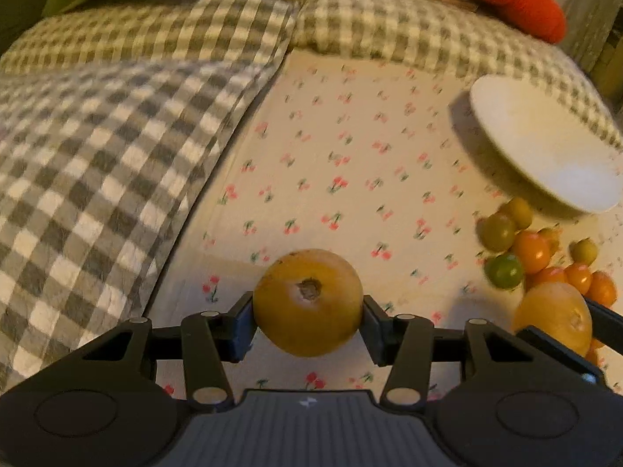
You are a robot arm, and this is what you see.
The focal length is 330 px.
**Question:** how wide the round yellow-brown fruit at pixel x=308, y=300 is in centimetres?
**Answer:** Around 4.5cm.

